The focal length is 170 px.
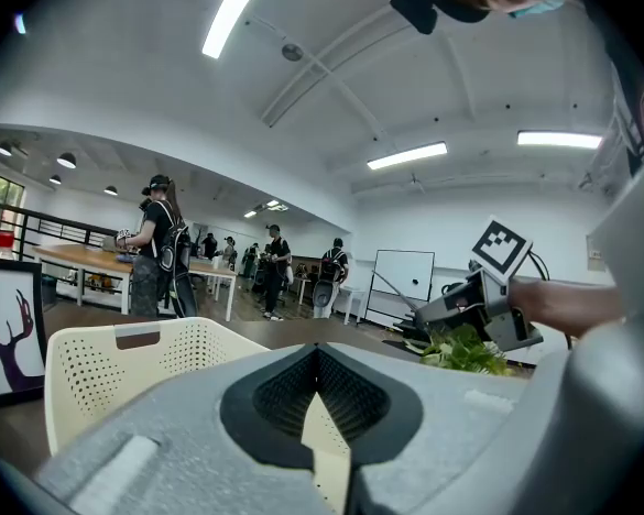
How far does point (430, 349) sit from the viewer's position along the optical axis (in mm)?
208

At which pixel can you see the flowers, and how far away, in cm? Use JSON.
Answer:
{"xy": [462, 352], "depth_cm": 16.5}

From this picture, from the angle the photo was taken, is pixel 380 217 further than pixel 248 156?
Yes

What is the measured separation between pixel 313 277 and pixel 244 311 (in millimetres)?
1983

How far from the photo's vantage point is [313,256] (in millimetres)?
4973

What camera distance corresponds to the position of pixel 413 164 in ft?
8.952

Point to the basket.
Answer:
(115, 363)

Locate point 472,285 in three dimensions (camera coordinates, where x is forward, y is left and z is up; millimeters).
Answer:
(172, -194, -35)

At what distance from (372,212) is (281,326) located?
3887mm

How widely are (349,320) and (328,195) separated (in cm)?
286.8

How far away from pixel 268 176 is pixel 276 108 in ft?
3.857

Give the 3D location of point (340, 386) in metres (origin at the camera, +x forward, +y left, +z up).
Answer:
(0.077, -0.011, -0.071)

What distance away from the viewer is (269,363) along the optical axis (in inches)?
3.03

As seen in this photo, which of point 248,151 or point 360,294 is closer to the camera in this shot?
point 248,151

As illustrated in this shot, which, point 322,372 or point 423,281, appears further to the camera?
point 423,281

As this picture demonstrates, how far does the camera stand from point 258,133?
2.389 meters

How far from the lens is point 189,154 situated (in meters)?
1.743

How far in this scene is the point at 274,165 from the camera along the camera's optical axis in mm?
2663

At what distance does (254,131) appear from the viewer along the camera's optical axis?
2.342m
